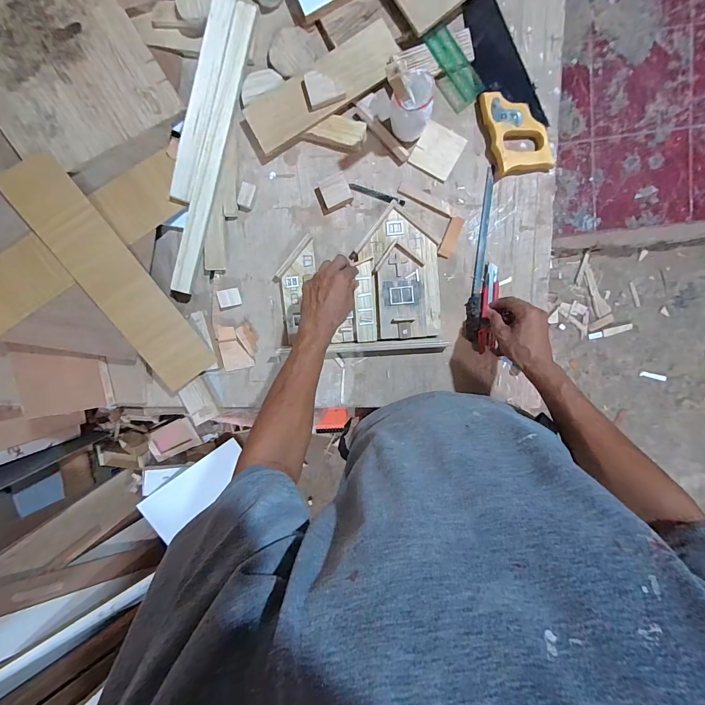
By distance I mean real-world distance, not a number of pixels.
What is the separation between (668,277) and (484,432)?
141.9 cm

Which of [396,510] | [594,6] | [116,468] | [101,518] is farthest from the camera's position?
[116,468]

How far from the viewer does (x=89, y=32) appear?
0.575m

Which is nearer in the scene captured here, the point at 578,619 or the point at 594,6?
the point at 578,619

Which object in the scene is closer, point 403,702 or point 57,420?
point 403,702

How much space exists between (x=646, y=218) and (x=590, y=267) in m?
0.210

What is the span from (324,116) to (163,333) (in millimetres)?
489

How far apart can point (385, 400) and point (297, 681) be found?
1.708 ft

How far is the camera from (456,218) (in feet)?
2.072

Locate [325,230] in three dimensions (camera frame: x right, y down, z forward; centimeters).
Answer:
(-5.1, -23.2, 65.4)

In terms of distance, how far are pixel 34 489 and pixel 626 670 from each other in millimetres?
1947

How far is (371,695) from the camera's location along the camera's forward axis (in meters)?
0.164

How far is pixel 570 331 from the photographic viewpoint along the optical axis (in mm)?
1329

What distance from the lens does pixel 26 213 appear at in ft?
1.886

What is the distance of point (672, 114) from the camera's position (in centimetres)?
113.8

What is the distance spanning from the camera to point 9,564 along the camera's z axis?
1140 millimetres

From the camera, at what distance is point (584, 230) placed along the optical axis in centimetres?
117.7

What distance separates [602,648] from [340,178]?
0.664m

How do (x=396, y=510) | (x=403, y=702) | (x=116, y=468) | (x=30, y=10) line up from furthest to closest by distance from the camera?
(x=116, y=468) → (x=30, y=10) → (x=396, y=510) → (x=403, y=702)

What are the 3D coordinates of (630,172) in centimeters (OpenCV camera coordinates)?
(93.6, -60.6, 116.0)

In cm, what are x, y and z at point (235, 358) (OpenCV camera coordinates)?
(-23.2, 1.2, 68.4)

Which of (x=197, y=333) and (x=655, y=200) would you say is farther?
(x=655, y=200)

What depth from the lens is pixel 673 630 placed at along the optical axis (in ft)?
0.576
